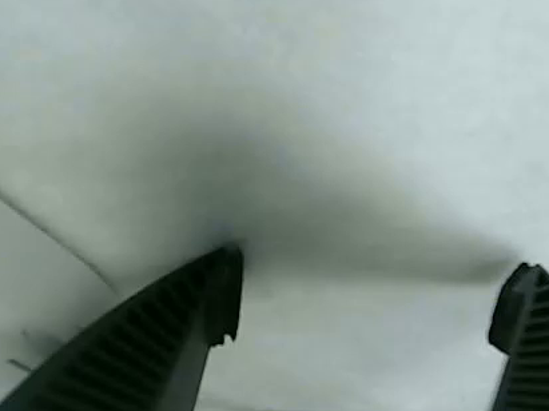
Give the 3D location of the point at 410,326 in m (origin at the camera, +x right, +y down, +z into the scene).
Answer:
(0.035, 0.031, 0.159)

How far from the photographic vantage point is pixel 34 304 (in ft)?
0.394

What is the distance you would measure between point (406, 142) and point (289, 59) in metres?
0.028

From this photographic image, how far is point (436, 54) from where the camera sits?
0.313ft

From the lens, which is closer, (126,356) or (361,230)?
(126,356)

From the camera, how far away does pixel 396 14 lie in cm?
9.0

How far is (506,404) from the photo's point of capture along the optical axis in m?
0.090

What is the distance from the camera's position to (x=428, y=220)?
0.413 feet

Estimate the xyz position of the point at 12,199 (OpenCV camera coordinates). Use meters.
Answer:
(-0.053, -0.001, 0.120)

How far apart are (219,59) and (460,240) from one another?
6.8 centimetres

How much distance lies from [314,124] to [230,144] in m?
0.016

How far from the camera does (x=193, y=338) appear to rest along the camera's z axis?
0.350ft

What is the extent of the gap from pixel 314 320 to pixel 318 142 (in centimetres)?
6.1

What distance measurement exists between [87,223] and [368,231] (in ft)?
0.194

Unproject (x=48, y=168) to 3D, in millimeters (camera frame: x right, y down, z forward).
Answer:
(-43, -7, 114)

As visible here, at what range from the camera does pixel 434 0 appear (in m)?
0.089

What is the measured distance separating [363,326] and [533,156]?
0.208ft

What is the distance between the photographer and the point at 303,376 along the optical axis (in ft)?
0.581

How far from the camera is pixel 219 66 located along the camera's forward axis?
0.096 meters

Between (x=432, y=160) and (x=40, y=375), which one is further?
(x=432, y=160)

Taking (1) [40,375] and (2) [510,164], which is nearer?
(1) [40,375]
